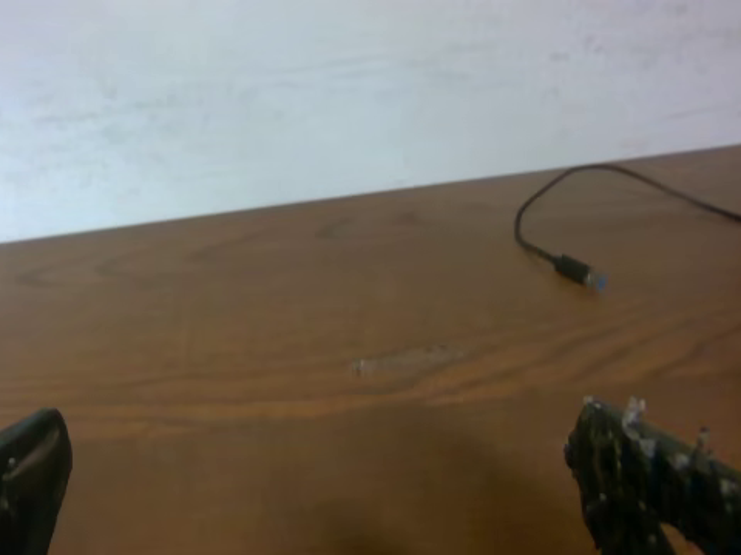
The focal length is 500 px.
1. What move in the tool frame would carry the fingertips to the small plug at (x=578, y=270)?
Right: 21.7 cm / down: 9.4 cm / forward: 30.3 cm
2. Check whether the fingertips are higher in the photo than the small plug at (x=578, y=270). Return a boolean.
False
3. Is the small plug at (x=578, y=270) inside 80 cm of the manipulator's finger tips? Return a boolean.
True
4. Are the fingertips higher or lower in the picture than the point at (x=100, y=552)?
Higher
